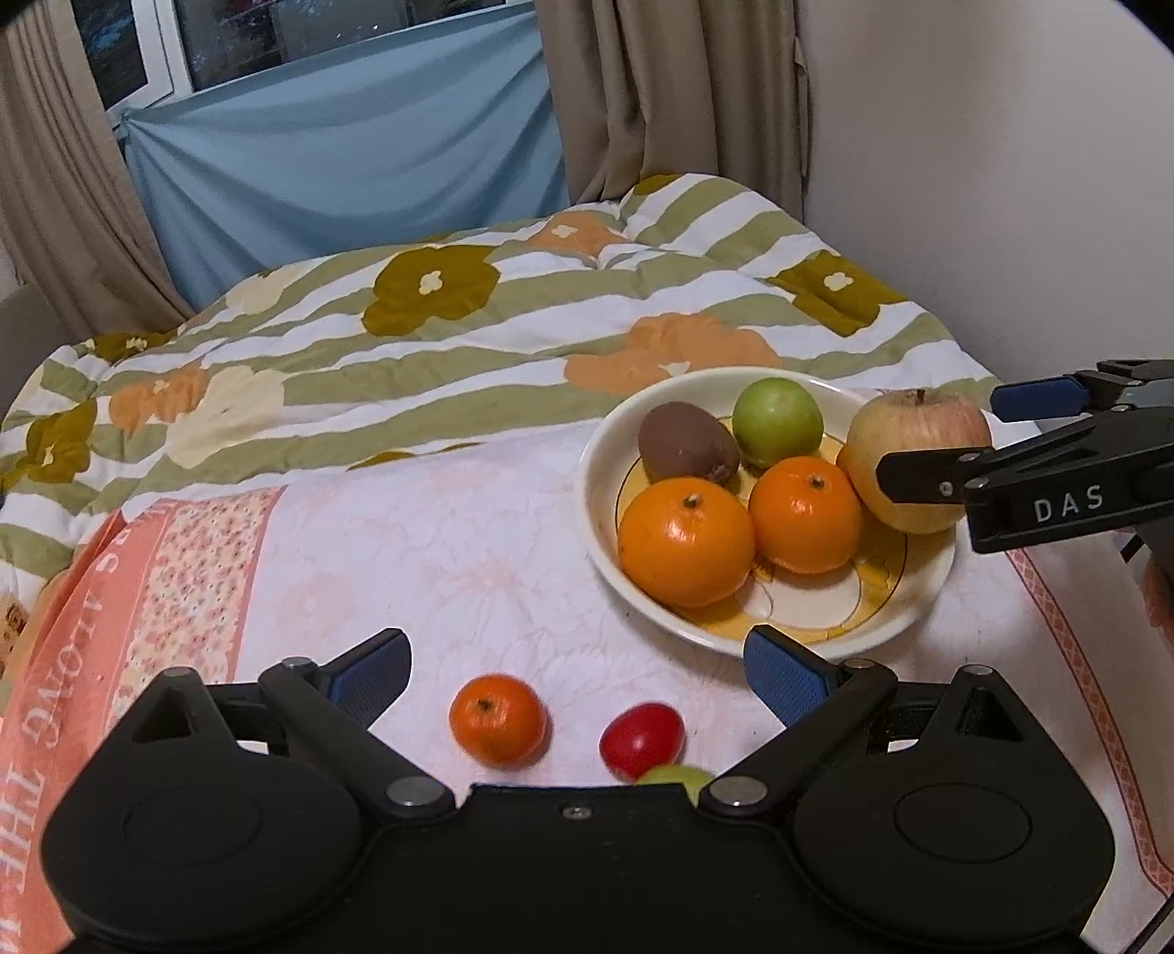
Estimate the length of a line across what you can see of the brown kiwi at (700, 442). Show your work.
Physical size ≈ 5.4 cm
Edges: (637, 441), (736, 444)
Size in the image = √((736 − 637)² + (444 − 441)²) = 99 px
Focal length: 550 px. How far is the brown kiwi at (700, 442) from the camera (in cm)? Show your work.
Distance = focal length × physical size / size in the image = 550 × 5.4 / 99 = 30.0 cm
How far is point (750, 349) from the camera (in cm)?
67.5
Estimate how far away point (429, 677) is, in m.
0.245
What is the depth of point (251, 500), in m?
0.346
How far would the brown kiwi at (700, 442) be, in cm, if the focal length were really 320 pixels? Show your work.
Distance = focal length × physical size / size in the image = 320 × 5.4 / 99 = 17.5 cm
